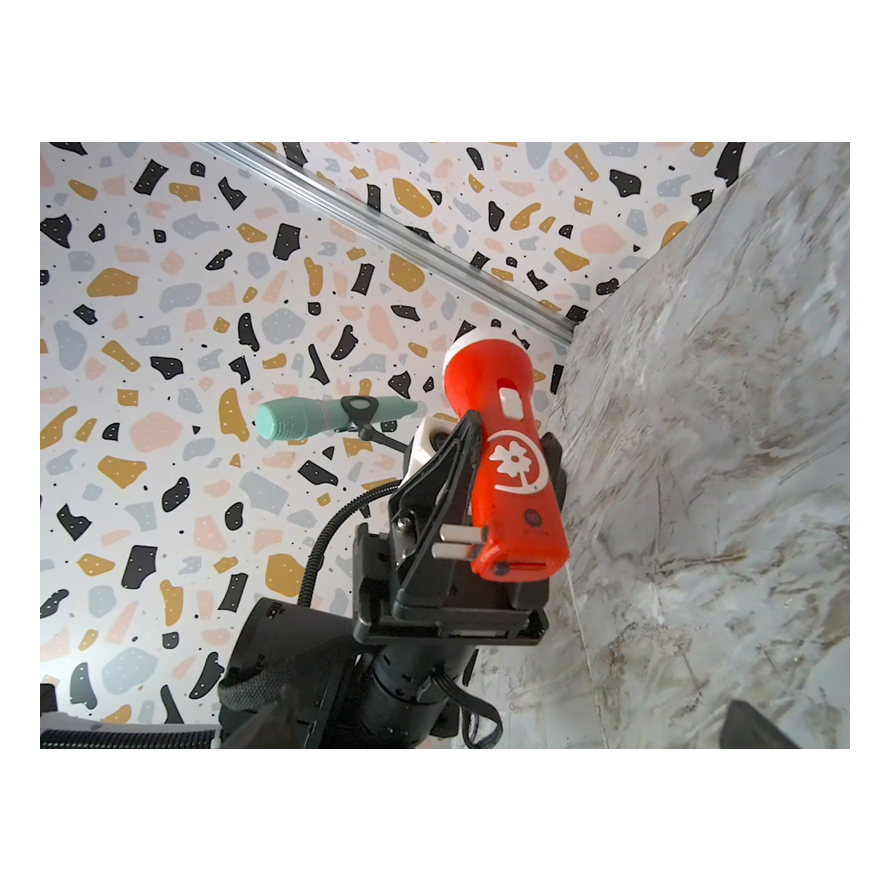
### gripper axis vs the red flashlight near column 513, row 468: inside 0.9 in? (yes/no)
Yes.

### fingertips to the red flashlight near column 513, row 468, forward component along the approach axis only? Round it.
4 in.

